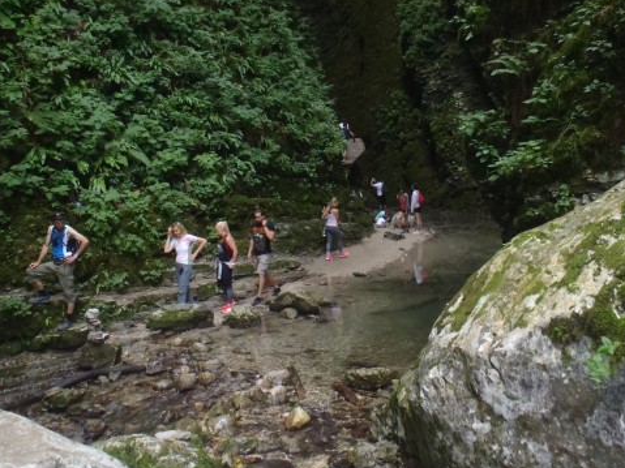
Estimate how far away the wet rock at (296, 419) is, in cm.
519.3
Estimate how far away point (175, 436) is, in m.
4.816
